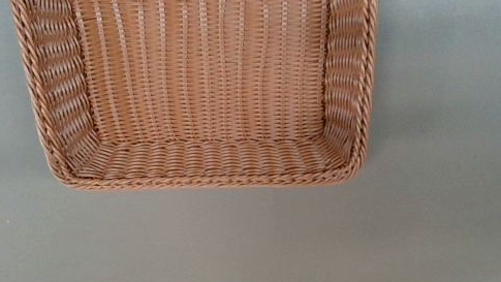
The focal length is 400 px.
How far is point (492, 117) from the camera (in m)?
0.50
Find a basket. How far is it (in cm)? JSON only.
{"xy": [192, 62], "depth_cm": 44.9}
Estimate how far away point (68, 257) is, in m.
0.54
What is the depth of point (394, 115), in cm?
48.9
